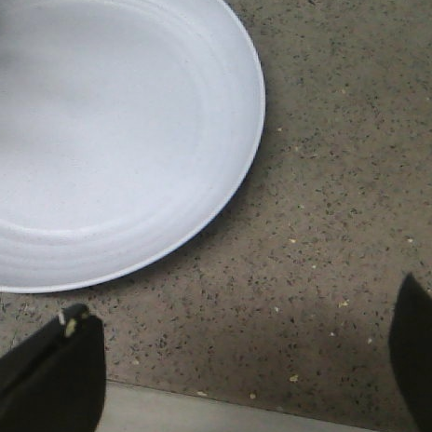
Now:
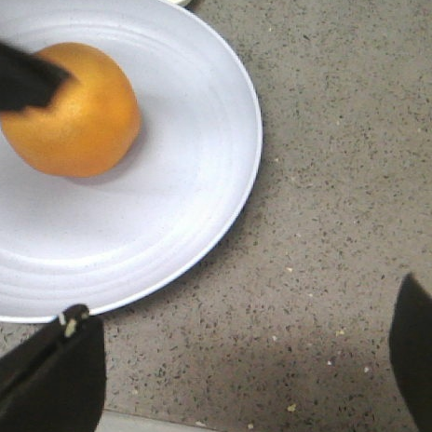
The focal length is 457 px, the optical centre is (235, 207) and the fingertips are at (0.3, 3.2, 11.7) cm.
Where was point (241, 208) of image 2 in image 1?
[243, 179]
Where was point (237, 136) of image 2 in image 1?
[239, 104]
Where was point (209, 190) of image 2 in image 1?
[209, 160]
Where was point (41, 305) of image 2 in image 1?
[39, 276]
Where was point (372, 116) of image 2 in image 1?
[379, 85]
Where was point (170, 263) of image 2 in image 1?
[170, 234]
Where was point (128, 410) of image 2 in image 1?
[129, 380]
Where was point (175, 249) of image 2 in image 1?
[175, 219]
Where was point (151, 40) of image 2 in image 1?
[150, 4]
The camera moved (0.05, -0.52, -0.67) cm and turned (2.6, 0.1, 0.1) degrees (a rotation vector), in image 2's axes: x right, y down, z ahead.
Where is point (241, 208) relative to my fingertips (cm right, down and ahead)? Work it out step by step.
Same point in image 1: (243, 179)
Lens distortion: small
Corrected for the turn = (243, 179) rotated by (-2.6, -0.1, -0.1) degrees = (242, 200)
Parallax in y = 200 - 208 = -8 px, too small to triangulate
Depth by eye ≈ 28.1 cm
Right of the camera = (x - centre x) × depth / focal length = (241 - 235) × 28.1 / 457 = 0.4 cm
Down from the camera = (y - centre y) × depth / focal length = (208 - 207) × 28.1 / 457 = 0.1 cm
Offset = (right, down, depth) - fingertips = (0.4, 0.1, 28.1) - (0.3, 3.2, 11.7) = (0.1, -3.1, 16.4) cm
Would the fingertips close on that exact spot? no
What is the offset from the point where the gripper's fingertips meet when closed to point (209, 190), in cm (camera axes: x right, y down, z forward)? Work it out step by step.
Same point in image 1: (209, 160)
Lens distortion: small
Corrected for the turn = (209, 160) rotated by (-2.6, -0.1, -0.1) degrees = (208, 181)
Parallax in y = 181 - 190 = -9 px, too small to triangulate
Depth by eye ≈ 27.5 cm
Right of the camera = (x - centre x) × depth / focal length = (209 - 235) × 27.5 / 457 = -1.6 cm
Down from the camera = (y - centre y) × depth / focal length = (190 - 207) × 27.5 / 457 = -1.0 cm
Offset = (right, down, depth) - fingertips = (-1.6, -1.0, 27.5) - (0.3, 3.2, 11.7) = (-1.9, -4.2, 15.8) cm
Would the fingertips close on that exact spot? no
